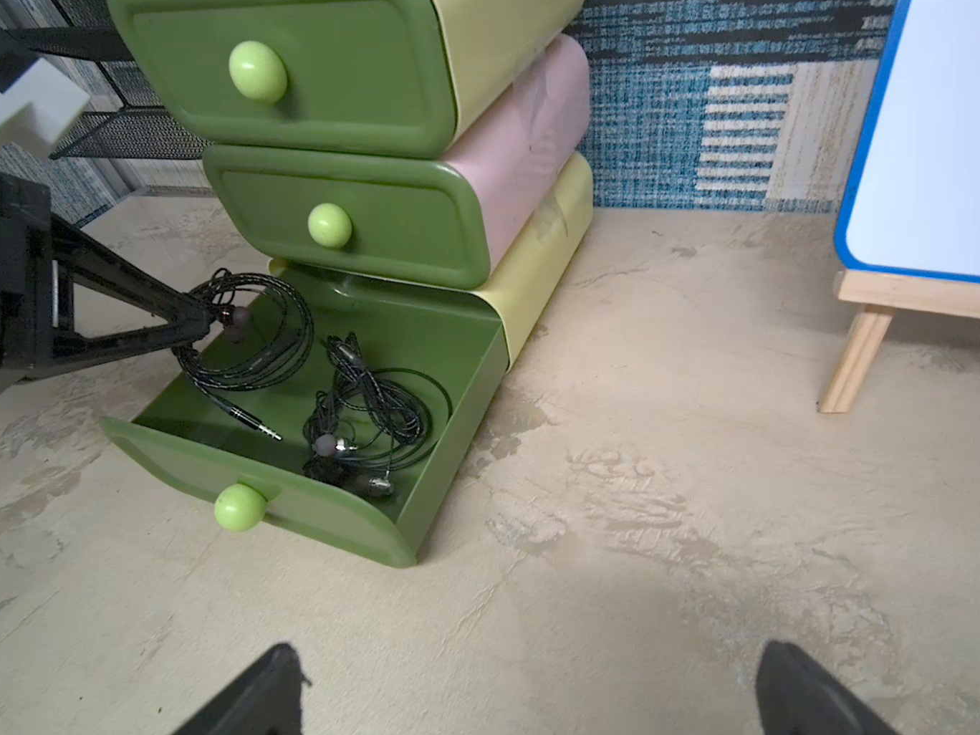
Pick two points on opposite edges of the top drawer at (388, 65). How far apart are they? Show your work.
True span ≈ 21.3 cm
Endpoints: (140, 65), (526, 65)
Apparent span = 526 - 140 = 386 px
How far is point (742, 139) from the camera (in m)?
0.462
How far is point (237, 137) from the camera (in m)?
0.279
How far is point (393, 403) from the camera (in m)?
0.327
